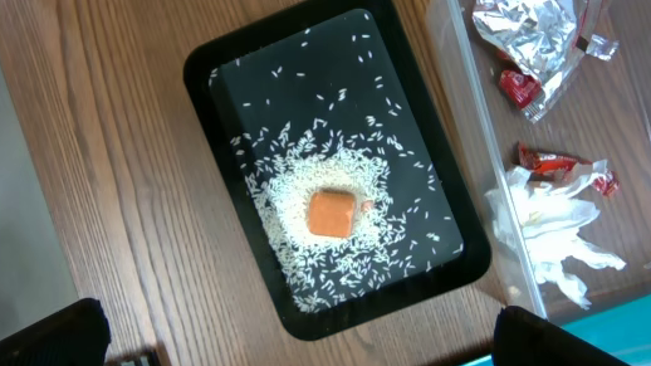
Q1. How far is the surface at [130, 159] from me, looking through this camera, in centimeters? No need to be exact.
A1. approx. 39 cm

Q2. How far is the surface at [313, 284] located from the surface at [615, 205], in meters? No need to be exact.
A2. approx. 0.28 m

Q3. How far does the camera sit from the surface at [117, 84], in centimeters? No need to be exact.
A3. approx. 38 cm

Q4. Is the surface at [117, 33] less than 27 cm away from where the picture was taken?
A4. no

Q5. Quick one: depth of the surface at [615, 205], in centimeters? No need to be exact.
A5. approx. 38 cm

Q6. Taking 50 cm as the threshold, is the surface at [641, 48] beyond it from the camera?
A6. no

